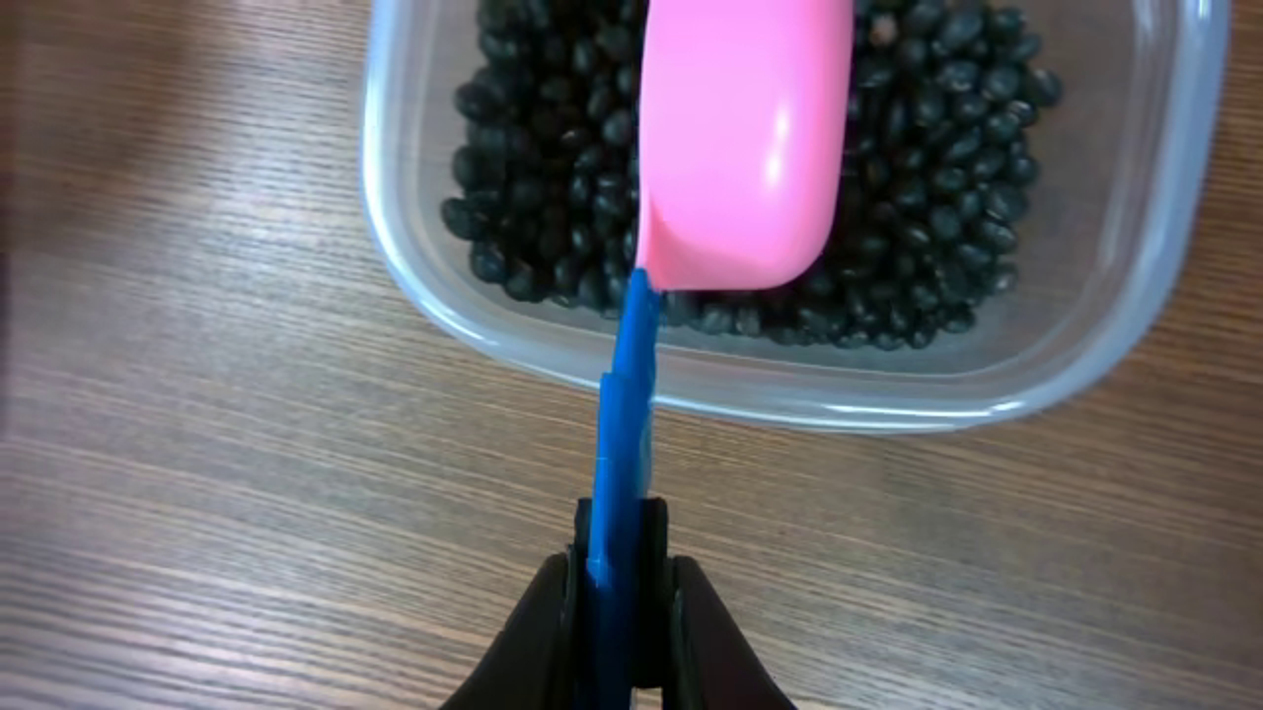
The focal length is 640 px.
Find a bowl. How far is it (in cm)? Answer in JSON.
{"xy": [1137, 52], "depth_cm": 12.3}
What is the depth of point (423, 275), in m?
0.13
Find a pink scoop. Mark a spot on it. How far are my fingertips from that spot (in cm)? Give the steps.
Where the fingertips would meet: at (623, 588), depth ≈ 9.5 cm
Pink scoop: at (746, 58), depth ≈ 11.6 cm
Ahead = object depth - fingertip depth = 11.6 - 9.5 = 2.1 cm
Right of the fingertips ≈ 2.2 cm
Down from the fingertips ≈ -8.9 cm
Straight-line distance = sqrt(ahead^2 + right^2 + down^2) = sqrt(2.1^2 + 2.2^2 + (-8.9)^2) = 9.4 cm
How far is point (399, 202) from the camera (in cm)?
13.1
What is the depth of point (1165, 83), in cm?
11.8
